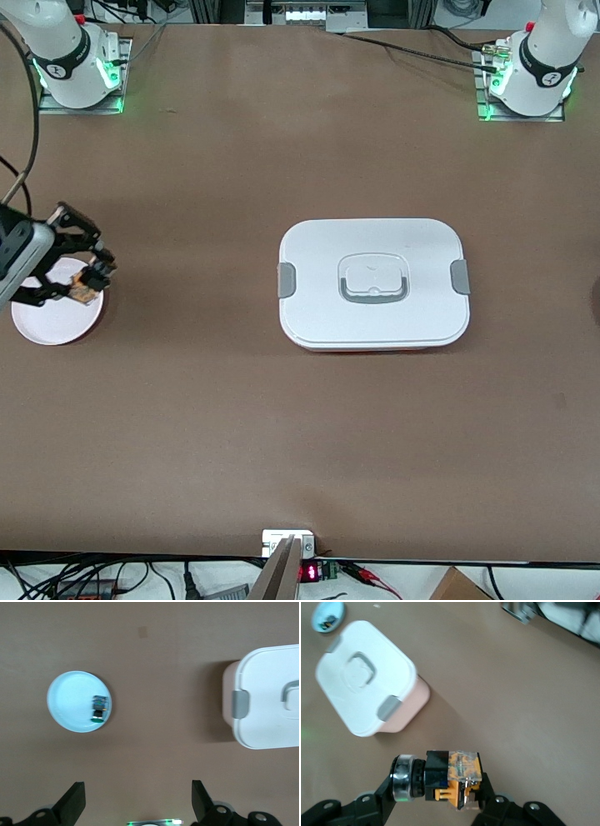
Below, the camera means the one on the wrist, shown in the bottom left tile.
Question: Relative to my gripper, is the box near 266,695 on the left or the right?
Answer: right

Question: by how far is the box near 266,695 above or below the gripper axis in the wrist cam image
[centimetres]
Answer: up 8.7 cm

Question: how far in front of the tool tip is the box near 266,695, along the approach
[centimetres]
Answer: 24.7 cm

